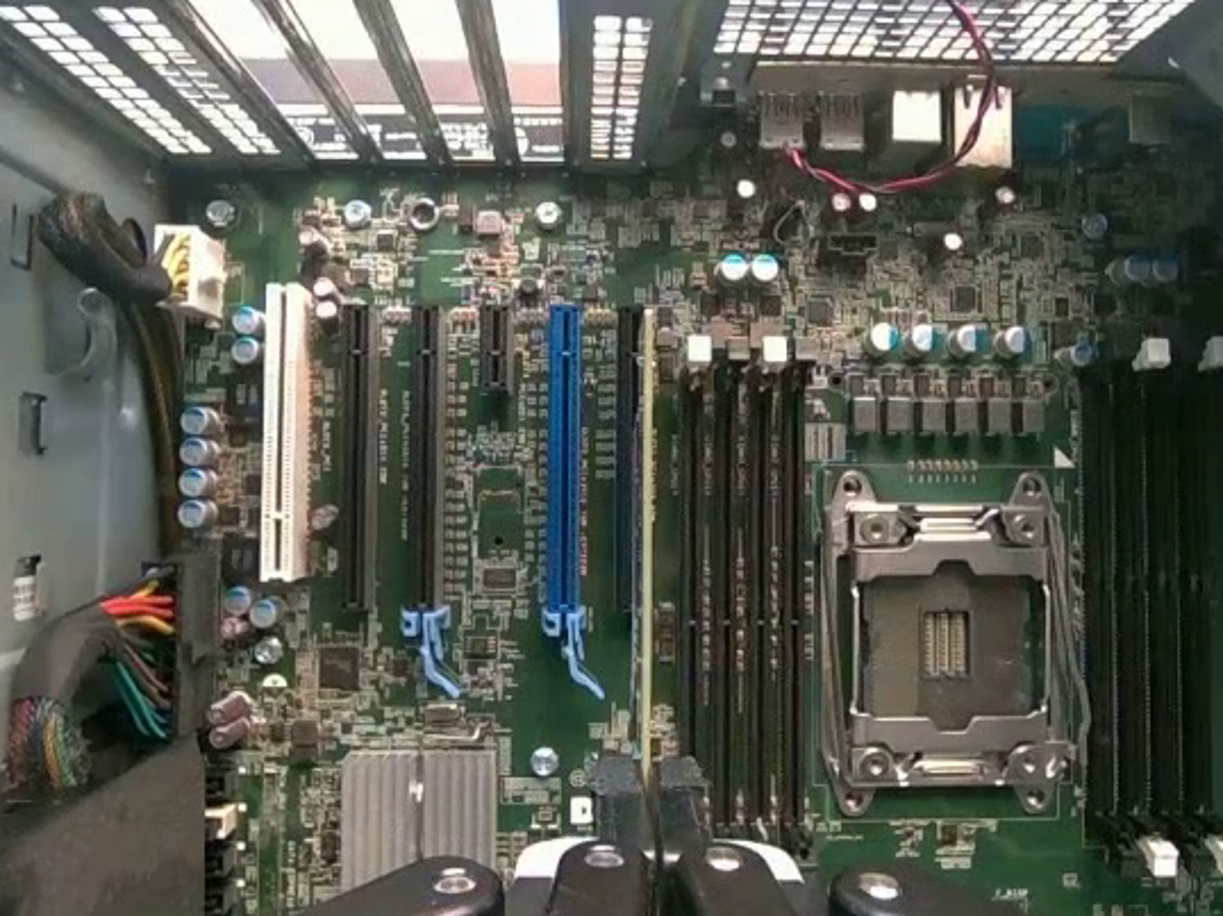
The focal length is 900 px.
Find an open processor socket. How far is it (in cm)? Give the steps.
Location: (949, 651)
Endpoints: (949, 503), (949, 785)
Size in the image = 785 - 503 = 282 px
Actual size ≈ 8.4 cm
Distance from the camera = focal length · actual size / size in the image = 900 · 8.4 / 282 = 26.8 cm
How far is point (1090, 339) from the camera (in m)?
0.28
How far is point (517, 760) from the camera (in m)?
0.27
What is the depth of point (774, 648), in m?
0.27
